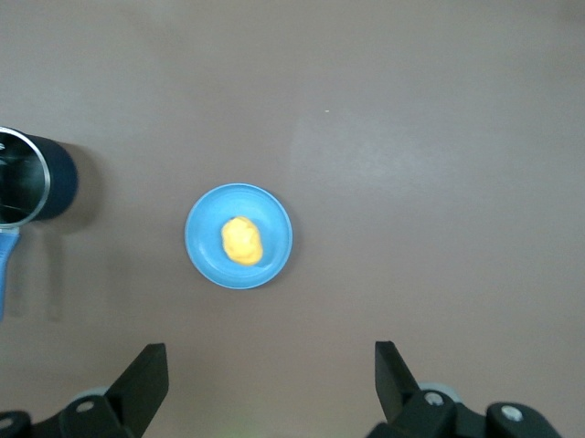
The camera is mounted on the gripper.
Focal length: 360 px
Which sits further from the lens, the spot at pixel (x=187, y=24) or the spot at pixel (x=81, y=414)? -> The spot at pixel (x=187, y=24).
From the camera, how far is the spot at pixel (x=486, y=67)? -> 25.0 in.
From where this photo was taken, how far away is the spot at pixel (x=57, y=211)? -> 26.1 in.
How far into the scene is the spot at pixel (x=160, y=249), counting from the camera? -> 27.1 in.
